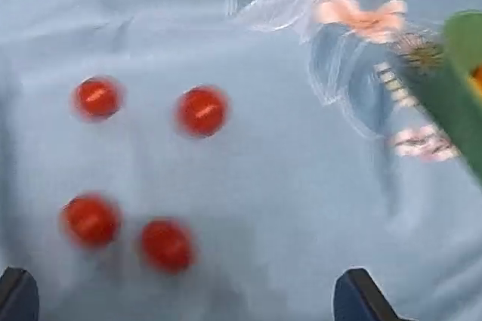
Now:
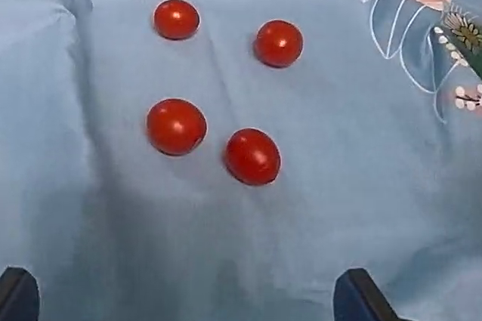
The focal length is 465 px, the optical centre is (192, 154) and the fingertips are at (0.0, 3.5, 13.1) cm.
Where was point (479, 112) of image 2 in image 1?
[425, 157]
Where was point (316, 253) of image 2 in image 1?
out of view
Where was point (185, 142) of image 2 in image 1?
[103, 233]
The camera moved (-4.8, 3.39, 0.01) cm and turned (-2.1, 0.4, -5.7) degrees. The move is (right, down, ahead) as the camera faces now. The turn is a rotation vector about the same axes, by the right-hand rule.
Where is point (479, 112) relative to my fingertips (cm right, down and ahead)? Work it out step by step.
Match in image 1: (425, 157)
Lens distortion: too large to triangulate
Depth ≈ 27.5 cm
Right of the camera ≈ 19.7 cm
Down from the camera ≈ -2.8 cm
Offset = (right, down, depth) − fingertips = (19.7, -2.8, 27.5) − (0.0, 3.5, 13.1) = (19.7, -6.3, 14.4) cm
Would the fingertips close on that exact spot? no
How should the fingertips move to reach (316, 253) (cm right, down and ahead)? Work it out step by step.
Match in image 1: out of view, so can't triangulate
Depth ≈ 22.0 cm
Right of the camera ≈ 6.1 cm
Down from the camera ≈ 4.9 cm
Offset = (right, down, depth) − fingertips = (6.1, 4.9, 22.0) − (0.0, 3.5, 13.1) = (6.1, 1.4, 8.9) cm
Would the fingertips close on that exact spot? no
